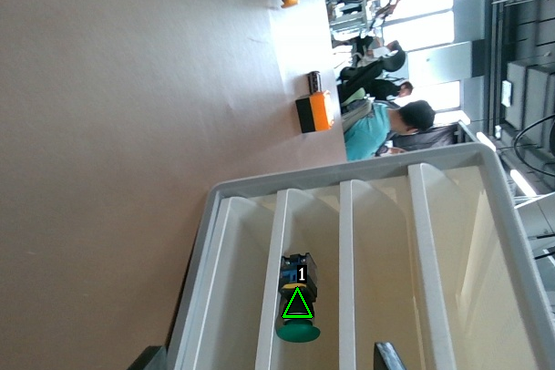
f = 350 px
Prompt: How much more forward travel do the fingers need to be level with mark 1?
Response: 6.0 inches

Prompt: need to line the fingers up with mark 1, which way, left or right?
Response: right

